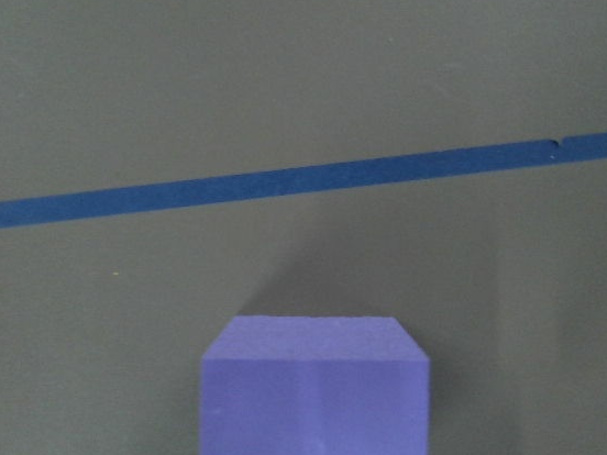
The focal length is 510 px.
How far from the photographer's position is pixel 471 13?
0.196 m

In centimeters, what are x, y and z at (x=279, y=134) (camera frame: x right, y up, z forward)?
(-0.9, 3.6, 19.8)

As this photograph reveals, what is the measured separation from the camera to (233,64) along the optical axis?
0.197 meters

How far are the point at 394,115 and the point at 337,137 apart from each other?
0.024 m

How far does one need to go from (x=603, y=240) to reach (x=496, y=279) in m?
0.045

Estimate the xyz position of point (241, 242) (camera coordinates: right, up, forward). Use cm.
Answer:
(-2.4, -0.6, 19.9)

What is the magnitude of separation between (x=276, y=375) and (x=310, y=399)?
0.011 m

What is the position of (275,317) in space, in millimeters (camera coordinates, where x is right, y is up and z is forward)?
(-11, -35, 200)

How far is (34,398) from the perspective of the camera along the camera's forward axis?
0.202m

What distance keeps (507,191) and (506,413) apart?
0.088 metres

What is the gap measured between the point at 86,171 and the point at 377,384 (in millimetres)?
137

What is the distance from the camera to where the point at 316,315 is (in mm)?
200

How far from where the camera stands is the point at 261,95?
0.198 m

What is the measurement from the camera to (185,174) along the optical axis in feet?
0.652

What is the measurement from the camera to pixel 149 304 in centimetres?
20.0

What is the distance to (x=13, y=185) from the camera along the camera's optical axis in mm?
199

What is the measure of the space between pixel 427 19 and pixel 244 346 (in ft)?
0.459

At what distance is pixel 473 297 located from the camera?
19.9 centimetres
